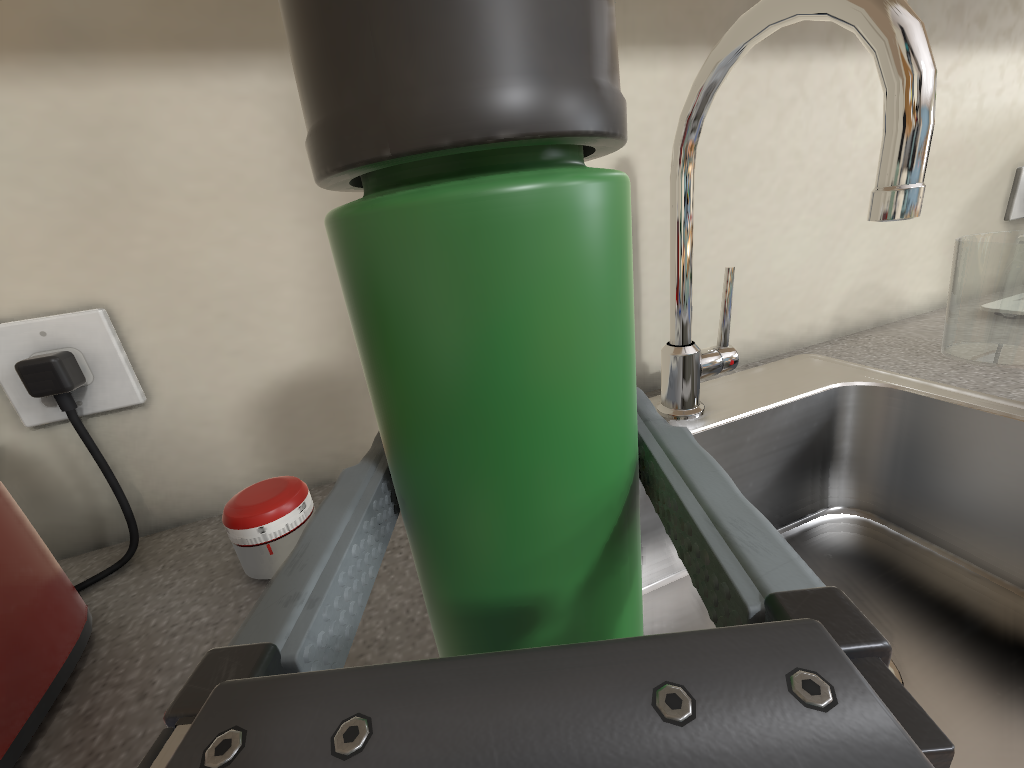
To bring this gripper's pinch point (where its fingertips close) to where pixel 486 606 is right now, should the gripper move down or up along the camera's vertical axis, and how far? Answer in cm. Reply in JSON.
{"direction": "down", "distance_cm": 4.4}

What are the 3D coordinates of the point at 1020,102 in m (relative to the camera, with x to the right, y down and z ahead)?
(0.791, -0.438, 0.672)

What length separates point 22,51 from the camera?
299mm

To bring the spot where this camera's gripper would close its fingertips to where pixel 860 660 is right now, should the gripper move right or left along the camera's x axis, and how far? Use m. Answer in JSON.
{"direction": "right", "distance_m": 0.048}

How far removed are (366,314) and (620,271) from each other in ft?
0.186

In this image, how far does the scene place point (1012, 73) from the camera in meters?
0.647

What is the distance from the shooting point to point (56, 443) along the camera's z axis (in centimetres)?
37.0

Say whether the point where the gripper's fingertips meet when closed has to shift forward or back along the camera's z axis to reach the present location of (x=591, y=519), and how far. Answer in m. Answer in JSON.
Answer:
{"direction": "back", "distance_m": 0.060}

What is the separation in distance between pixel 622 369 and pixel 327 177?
76 millimetres

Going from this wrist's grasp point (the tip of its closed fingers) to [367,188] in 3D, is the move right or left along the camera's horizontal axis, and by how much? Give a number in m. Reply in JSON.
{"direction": "left", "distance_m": 0.033}

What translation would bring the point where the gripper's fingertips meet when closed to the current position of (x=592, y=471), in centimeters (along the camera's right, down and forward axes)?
(1.8, 0.7, -6.5)

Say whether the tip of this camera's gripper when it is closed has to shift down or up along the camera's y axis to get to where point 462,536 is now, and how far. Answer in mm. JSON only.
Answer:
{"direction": "down", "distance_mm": 24}

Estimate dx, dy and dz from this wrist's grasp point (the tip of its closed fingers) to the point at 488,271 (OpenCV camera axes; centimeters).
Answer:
(-0.5, -3.5, -8.7)

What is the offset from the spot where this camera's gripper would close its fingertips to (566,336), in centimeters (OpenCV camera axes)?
(1.1, -2.3, -7.8)

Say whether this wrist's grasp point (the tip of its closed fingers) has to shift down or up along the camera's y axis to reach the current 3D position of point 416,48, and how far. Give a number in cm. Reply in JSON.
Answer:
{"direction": "up", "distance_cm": 6.8}

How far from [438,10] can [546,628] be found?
0.133 metres

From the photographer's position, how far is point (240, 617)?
0.305 meters

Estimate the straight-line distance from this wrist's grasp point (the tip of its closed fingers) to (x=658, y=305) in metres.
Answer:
0.435

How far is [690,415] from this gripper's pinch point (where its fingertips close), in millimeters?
376

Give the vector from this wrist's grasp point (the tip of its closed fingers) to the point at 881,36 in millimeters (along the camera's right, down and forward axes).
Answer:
(210, -212, 79)
